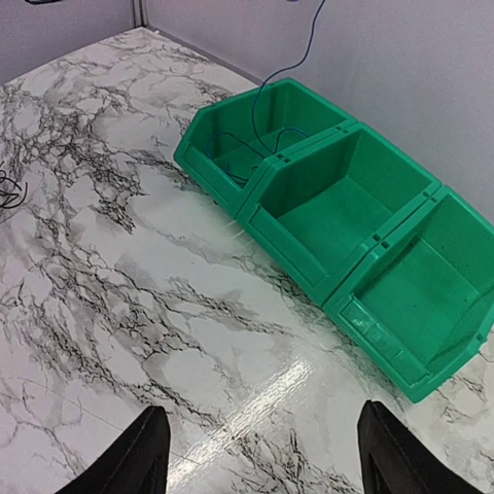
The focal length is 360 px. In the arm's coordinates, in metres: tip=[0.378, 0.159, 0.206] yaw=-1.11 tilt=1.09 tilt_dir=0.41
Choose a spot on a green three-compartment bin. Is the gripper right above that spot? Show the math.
Green three-compartment bin: at (384, 246)
Where the gripper would land: (239, 453)
Error right in the image ≈ 0.114 m
Error up in the image ≈ 0.152 m
Image right, in the arm's axes = (cos(yaw), sin(yaw)) = (cos(-1.11), sin(-1.11)) = (0.445, -0.896)
Image up, in the arm's axes = (-sin(yaw), cos(yaw)) = (0.896, 0.445)
Move = error right * image right + error up * image up = 0.114 * (0.445, -0.896) + 0.152 * (0.896, 0.445) = (0.187, -0.035) m
New position = tip + move = (0.378, 0.159) + (0.187, -0.035) = (0.565, 0.124) m
Length of the move = sqrt(0.187^2 + (-0.035)^2) = 0.190 m
Lined up (within 0.02 m)? 0.190 >= 0.02, so no
